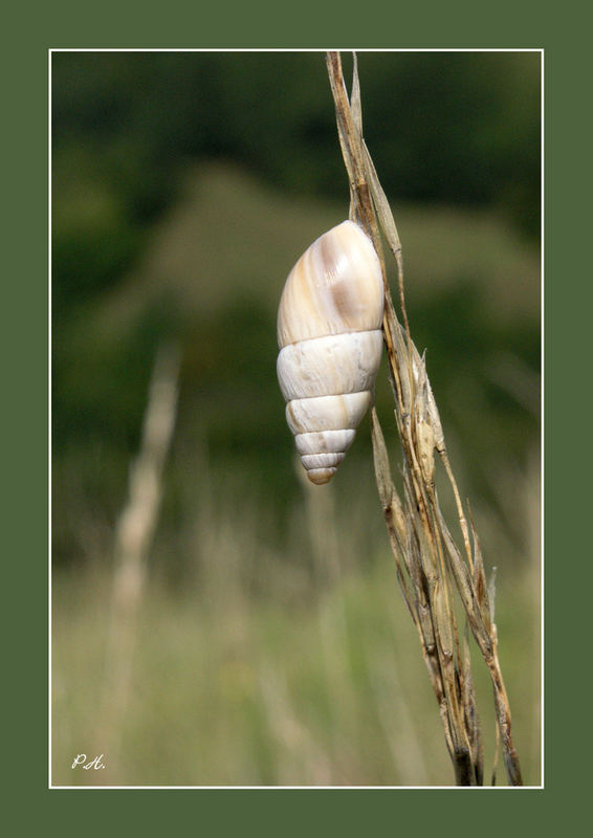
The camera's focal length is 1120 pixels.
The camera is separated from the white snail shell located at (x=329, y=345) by 9.7 cm.
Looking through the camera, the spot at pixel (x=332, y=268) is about 9.8 cm away.
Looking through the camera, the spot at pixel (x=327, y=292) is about 9.8 cm away.
